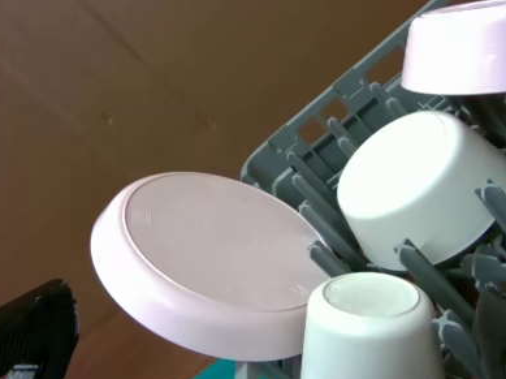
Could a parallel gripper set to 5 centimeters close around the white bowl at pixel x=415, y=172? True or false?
false
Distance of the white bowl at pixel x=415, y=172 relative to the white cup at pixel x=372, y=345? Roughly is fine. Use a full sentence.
The estimated distance from the white bowl at pixel x=415, y=172 to the white cup at pixel x=372, y=345 is 12 centimeters.
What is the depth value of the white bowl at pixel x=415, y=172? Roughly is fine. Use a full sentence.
Looking through the camera, the white bowl at pixel x=415, y=172 is about 26 centimeters away.
